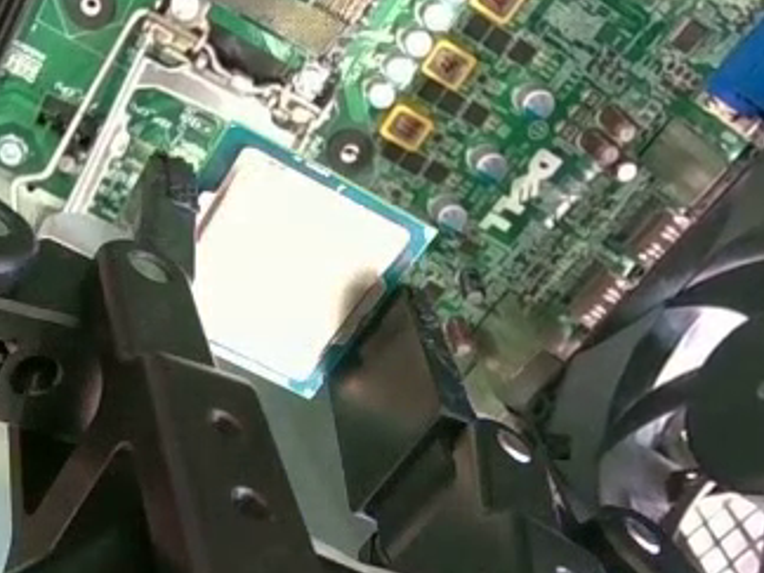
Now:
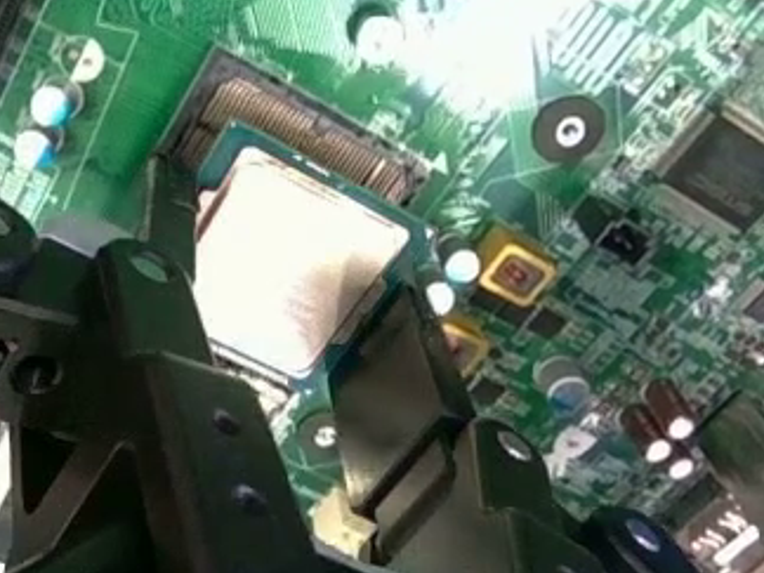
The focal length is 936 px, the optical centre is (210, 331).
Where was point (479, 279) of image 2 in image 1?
[469, 0]
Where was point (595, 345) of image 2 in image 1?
[560, 73]
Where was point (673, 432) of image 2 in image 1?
[620, 138]
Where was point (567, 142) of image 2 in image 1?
out of view
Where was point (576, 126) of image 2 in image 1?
out of view
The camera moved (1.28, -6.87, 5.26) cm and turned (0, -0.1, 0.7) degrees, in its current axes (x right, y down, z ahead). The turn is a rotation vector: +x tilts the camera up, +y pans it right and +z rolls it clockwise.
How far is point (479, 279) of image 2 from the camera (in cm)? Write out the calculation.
Match in image 1: (469, 0)
Lens distortion: small
Without the rotation = (469, 0) rotated by (0, 0.1, -0.7) degrees = (467, -3)
Shift in y = -3 − 279 = -282 px
Pixels from centre = -3 − 331 = -334 px
Depth = (focal length × move down − pixels from centre × move ahead) / shift = (936 × (-6.87) − (-334) × 5.26) / (-282) = (-6430.32 − (-1756.84)) / (-282) = -4673.48 / (-282) = 16.6 cm
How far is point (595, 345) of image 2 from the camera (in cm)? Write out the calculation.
Match in image 1: (560, 73)
Lens distortion: small
Without the rotation = (560, 73) rotated by (0, 0.1, -0.7) degrees = (559, 69)
Shift in y = 69 − 345 = -276 px
Pixels from centre = 69 − 331 = -262 px
Depth = (focal length × move down − pixels from centre × move ahead) / shift = (936 × (-6.87) − (-262) × 5.26) / (-276) = (-6430.32 − (-1378.12)) / (-276) = -5052.2 / (-276) = 18.3 cm
